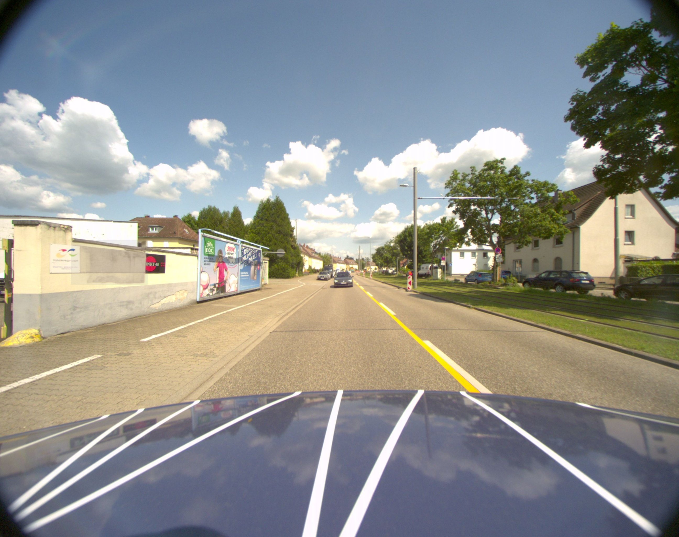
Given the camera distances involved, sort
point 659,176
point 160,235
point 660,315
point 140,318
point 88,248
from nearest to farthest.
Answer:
point 88,248 → point 140,318 → point 660,315 → point 659,176 → point 160,235

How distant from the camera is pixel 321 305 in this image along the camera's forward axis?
1161cm

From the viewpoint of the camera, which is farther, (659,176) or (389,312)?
(659,176)

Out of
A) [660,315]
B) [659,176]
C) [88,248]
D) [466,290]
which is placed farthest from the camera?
[466,290]

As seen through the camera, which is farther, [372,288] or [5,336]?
[372,288]

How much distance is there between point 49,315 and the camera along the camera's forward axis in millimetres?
4835

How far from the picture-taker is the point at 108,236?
1602 cm

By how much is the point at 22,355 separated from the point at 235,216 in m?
52.2

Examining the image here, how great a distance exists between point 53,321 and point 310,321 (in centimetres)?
576

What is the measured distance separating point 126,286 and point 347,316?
259 inches

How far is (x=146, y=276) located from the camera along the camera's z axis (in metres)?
7.25

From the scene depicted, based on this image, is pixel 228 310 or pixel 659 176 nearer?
pixel 228 310

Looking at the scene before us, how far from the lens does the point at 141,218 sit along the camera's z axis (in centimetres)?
4154

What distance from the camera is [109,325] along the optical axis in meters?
6.13

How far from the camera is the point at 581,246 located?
87.1 ft

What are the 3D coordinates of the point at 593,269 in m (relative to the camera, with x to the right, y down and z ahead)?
(28.17, -0.13, 26.57)

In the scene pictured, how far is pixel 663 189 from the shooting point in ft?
39.7

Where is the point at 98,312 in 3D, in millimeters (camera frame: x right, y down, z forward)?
(-5948, 1004, 5852)

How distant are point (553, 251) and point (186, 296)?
3889 cm

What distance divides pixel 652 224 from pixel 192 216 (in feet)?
233

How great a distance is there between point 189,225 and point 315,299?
1855 inches

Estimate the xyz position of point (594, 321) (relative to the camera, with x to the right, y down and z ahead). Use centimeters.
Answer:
(845, 168, 793)

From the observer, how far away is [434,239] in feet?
122
